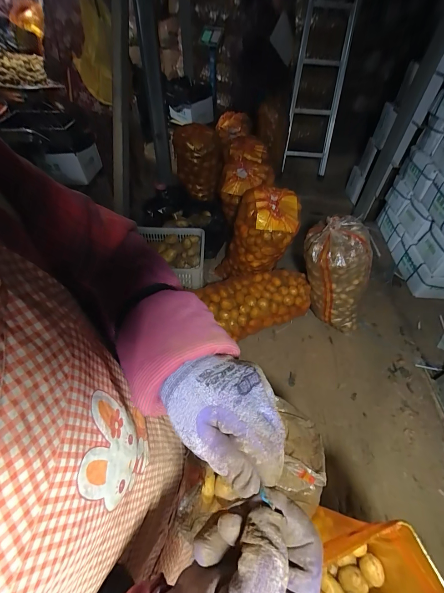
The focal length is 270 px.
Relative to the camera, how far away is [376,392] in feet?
3.830

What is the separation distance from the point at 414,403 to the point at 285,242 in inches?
34.55

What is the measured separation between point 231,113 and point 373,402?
187.4cm

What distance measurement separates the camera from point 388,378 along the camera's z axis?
1218 mm

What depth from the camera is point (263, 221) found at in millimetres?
1081

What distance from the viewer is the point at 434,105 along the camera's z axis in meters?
1.476

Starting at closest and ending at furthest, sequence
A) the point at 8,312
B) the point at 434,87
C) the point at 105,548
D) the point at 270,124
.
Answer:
the point at 8,312 < the point at 105,548 < the point at 434,87 < the point at 270,124

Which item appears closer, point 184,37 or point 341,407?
point 341,407

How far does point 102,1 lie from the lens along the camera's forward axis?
44.19 inches

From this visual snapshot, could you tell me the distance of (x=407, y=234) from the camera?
1.652 metres

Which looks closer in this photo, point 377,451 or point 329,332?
point 377,451

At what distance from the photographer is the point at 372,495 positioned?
0.928 m

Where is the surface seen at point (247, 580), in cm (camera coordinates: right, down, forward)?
(1.3, 15.0, 14.4)

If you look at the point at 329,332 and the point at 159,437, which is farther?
the point at 329,332

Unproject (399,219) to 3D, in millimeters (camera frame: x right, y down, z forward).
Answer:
(1123, -485, 1730)

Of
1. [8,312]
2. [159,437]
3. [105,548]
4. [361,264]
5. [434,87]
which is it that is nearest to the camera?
[8,312]

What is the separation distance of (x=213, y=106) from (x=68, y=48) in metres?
1.080

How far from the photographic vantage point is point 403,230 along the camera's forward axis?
5.551 ft

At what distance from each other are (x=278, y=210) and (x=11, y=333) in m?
1.078

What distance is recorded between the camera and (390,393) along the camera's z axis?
1.176 metres

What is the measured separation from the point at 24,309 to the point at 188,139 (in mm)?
1524

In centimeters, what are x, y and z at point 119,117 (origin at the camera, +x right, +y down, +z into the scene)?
(-37.9, -65.9, 101.1)

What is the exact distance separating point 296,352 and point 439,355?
2.261 feet
